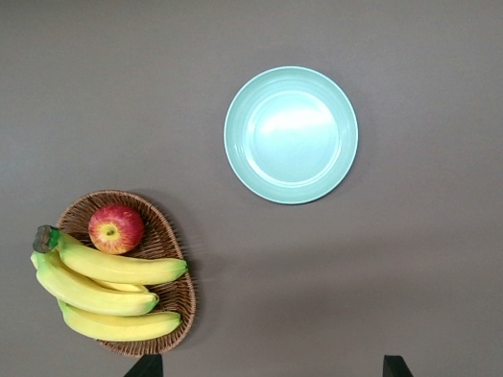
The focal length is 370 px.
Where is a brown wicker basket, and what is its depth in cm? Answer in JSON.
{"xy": [169, 241], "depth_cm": 57.8}
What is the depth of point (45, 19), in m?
0.557
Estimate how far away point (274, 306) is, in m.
0.609
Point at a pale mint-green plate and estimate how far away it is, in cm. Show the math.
Pixel: (290, 135)
Opposite edges: (290, 66), (290, 203)
Size in the image = 203 − 66 = 137 px
Real size ≈ 19.8 cm
Distance from the camera = focal length × real size / size in the image = 370 × 19.8 / 137 = 53.5 cm
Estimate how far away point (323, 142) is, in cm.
55.8
